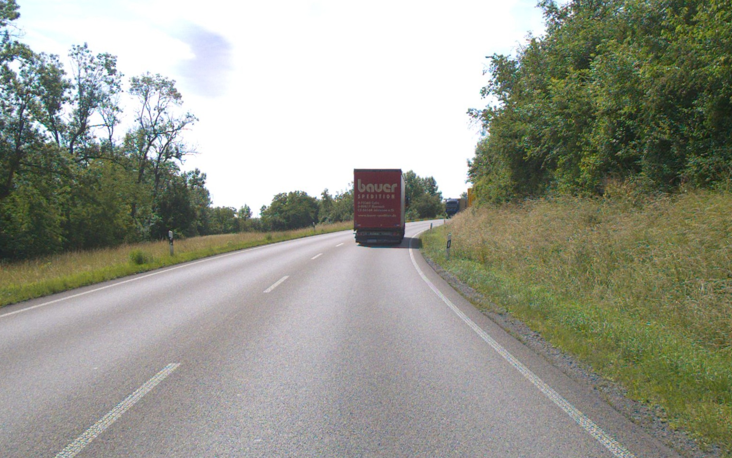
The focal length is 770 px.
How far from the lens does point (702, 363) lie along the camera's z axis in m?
7.54

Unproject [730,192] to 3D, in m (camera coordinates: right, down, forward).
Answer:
(6.41, -0.61, 13.68)

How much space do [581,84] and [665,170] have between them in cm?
786

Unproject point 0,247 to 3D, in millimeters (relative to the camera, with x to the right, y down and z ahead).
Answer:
(-28112, 1315, 58696)

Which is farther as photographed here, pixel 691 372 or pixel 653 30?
pixel 653 30

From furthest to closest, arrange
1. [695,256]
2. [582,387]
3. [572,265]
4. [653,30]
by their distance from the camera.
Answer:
[653,30] → [572,265] → [695,256] → [582,387]

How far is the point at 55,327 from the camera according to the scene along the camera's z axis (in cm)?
1070

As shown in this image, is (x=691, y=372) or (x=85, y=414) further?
(x=691, y=372)

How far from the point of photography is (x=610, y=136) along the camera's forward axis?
2146cm

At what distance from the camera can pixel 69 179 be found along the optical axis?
61.7 meters

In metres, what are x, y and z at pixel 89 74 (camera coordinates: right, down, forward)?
(-27.82, -14.79, 76.71)

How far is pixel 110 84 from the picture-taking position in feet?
255

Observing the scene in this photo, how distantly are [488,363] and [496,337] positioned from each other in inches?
73.9

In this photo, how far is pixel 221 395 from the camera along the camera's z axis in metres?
6.67

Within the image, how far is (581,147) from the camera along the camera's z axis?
25.6 metres

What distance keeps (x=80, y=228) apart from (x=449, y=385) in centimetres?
7141

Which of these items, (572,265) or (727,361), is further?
(572,265)

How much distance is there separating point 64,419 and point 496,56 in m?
58.4

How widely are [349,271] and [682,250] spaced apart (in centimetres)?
1114

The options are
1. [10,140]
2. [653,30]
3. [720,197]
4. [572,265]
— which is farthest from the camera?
[10,140]

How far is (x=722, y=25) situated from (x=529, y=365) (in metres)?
8.92

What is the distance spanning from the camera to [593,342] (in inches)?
368

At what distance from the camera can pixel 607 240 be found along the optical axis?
16.3 meters
